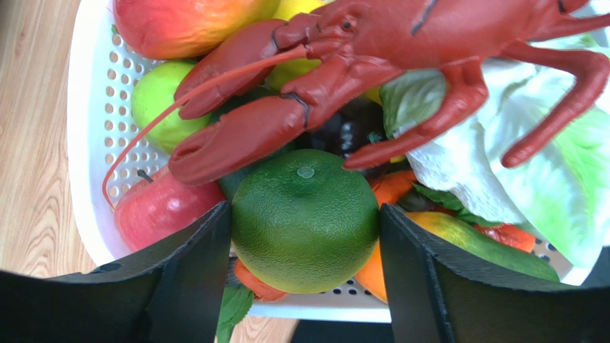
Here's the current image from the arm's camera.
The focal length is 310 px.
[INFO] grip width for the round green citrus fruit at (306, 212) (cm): 6
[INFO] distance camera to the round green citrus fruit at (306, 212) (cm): 12
